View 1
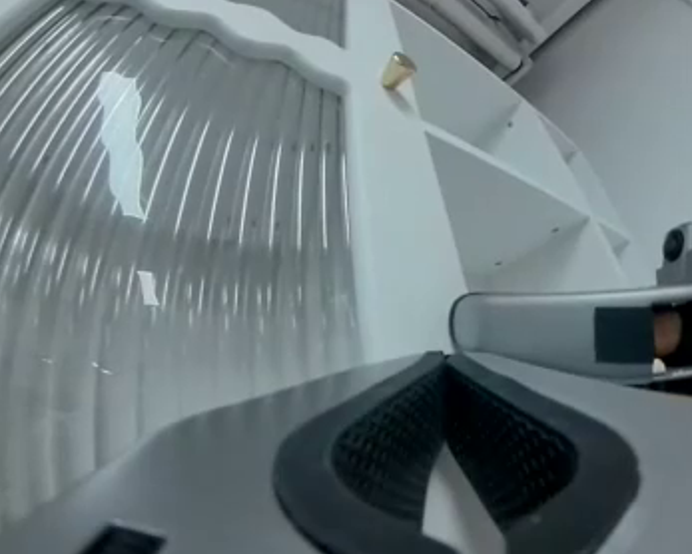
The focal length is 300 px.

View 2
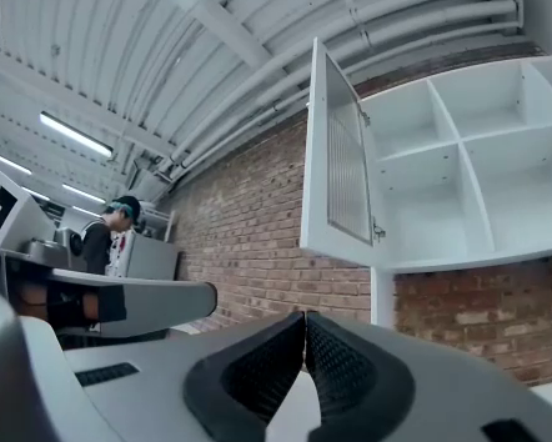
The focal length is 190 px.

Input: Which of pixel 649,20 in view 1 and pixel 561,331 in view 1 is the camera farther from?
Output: Pixel 649,20 in view 1.
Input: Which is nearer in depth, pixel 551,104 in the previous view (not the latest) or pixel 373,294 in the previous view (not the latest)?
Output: Pixel 373,294 in the previous view (not the latest).
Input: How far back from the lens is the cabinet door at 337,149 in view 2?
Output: 14.2in.
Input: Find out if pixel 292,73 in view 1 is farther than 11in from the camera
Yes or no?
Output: No.
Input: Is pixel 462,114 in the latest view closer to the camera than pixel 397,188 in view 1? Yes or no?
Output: No.
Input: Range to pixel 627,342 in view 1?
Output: 2.8in.
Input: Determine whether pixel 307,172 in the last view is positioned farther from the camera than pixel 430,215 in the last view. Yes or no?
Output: No.
